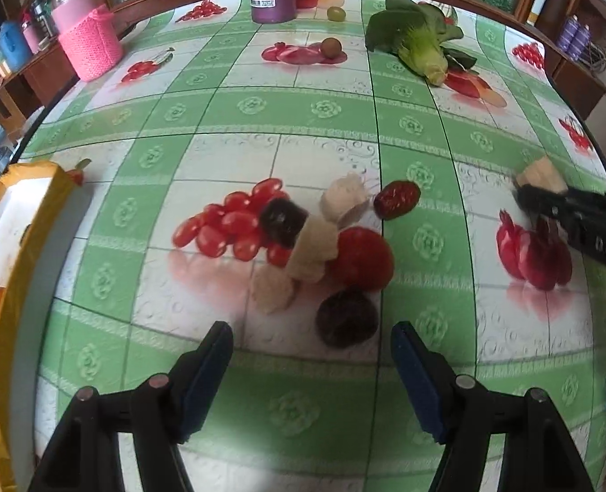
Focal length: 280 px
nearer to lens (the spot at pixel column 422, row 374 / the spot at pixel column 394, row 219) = the spot at pixel column 422, row 374
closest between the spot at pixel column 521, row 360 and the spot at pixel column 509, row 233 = the spot at pixel column 521, row 360
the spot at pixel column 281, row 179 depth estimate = 17cm
